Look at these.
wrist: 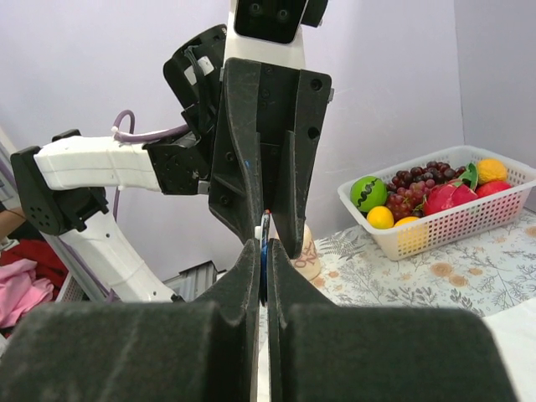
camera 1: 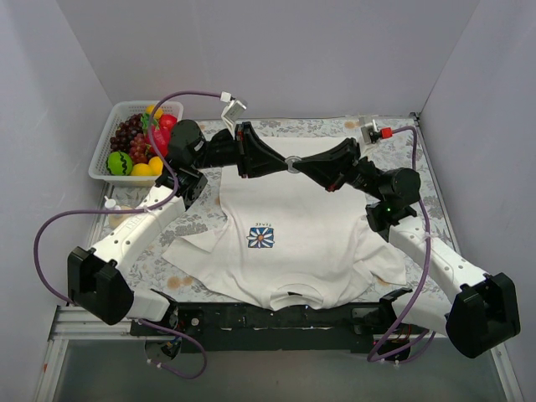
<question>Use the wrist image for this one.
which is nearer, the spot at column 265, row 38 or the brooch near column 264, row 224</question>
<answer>brooch near column 264, row 224</answer>
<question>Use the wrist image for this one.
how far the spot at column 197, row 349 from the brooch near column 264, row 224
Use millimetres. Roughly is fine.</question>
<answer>128</answer>
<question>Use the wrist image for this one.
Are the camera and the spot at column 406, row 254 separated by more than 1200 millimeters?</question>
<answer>no</answer>
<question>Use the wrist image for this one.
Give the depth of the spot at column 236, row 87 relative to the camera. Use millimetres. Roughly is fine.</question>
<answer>199</answer>
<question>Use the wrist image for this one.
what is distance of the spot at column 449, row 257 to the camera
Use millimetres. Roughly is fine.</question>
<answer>646</answer>
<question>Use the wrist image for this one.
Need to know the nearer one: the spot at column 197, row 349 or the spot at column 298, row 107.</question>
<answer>spot at column 197, row 349</answer>
